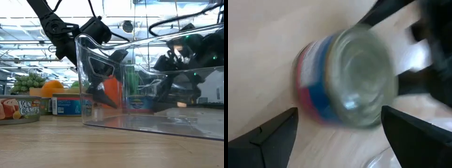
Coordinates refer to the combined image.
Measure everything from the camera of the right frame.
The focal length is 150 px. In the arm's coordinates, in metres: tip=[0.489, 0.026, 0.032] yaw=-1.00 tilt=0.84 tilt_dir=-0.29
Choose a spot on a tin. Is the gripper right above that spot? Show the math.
Tin: pixel (349, 81)
Where the gripper would land: (338, 111)
Error right in the image ≈ -0.006 m, after correcting for the viewing angle (in raw pixels, the point is right of the landing spot)
Error up in the image ≈ 0.020 m
Image right, in the arm's axes = (cos(yaw), sin(yaw)) = (cos(-1.00), sin(-1.00)) = (0.540, -0.841)
Image up, in the arm's axes = (-sin(yaw), cos(yaw)) = (0.841, 0.540)
Move = error right × image right + error up × image up = -0.006 × (0.540, -0.841) + 0.020 × (0.841, 0.540) = (0.014, 0.016) m
Target = tip + move = (0.489, 0.026) + (0.014, 0.016) = (0.503, 0.042) m
Length of the move = √(0.014² + 0.016²) = 0.021 m
Lined up (within 0.02 m)? 0.021 ≥ 0.02, so no
